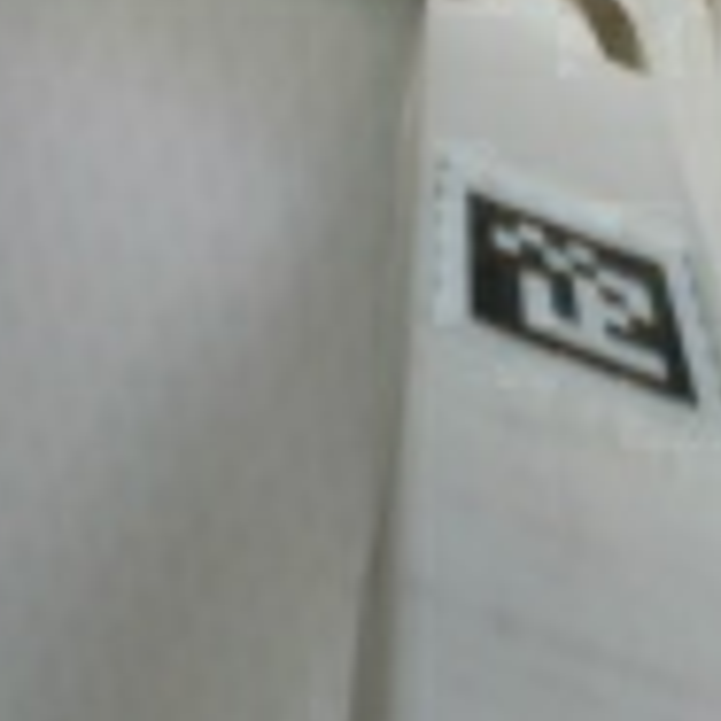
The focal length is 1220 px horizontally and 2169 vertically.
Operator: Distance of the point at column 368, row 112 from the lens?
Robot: About 7.7 inches
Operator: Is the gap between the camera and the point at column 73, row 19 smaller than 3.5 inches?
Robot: No
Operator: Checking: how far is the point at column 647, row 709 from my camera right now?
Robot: About 2.8 inches
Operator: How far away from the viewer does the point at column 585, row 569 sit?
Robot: About 3.2 inches
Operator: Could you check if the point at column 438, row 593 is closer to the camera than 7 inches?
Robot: Yes
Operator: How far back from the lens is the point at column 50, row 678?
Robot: About 8.6 inches
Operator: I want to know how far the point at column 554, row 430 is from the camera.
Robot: About 3.6 inches
